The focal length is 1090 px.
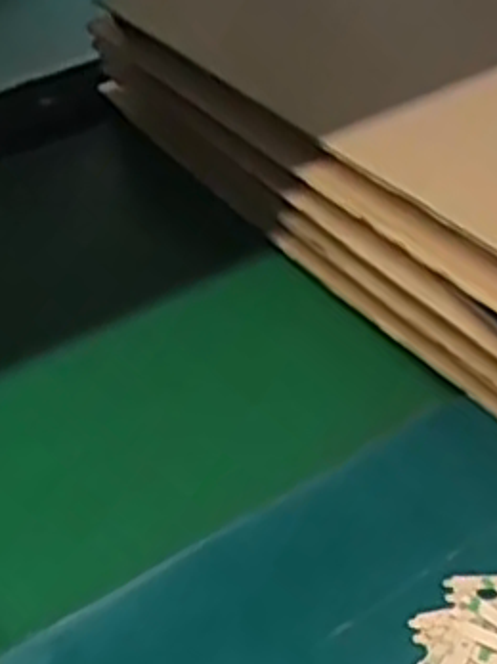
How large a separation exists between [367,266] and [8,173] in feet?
1.022

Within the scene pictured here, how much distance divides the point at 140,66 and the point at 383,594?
1.091 ft

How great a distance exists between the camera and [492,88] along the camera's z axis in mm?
537

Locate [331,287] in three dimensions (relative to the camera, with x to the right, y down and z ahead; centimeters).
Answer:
(3.9, -2.0, 51.8)

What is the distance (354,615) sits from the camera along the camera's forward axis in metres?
0.374

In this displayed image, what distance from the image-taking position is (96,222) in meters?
0.723

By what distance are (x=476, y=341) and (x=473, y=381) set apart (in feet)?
0.059

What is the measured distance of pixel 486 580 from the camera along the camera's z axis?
14.85 inches

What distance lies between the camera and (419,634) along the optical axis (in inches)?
14.35

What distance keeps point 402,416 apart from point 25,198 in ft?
1.169

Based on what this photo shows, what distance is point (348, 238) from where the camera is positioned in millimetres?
498

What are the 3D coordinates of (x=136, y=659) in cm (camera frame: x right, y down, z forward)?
(-3.8, 11.0, 36.2)

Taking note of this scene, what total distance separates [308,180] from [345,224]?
31mm

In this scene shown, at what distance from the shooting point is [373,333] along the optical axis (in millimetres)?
499

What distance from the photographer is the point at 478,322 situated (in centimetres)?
44.1

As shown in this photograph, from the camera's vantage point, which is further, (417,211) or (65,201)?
(65,201)

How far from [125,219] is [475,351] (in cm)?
32.6

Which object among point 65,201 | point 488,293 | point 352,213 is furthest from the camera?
point 65,201

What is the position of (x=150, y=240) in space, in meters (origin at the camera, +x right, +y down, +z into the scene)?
(-0.061, -0.056, 0.716)

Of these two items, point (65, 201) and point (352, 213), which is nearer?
point (352, 213)

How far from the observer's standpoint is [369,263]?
0.490 meters

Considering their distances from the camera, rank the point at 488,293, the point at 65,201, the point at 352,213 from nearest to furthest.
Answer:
the point at 488,293 → the point at 352,213 → the point at 65,201

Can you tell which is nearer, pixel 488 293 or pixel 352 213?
pixel 488 293
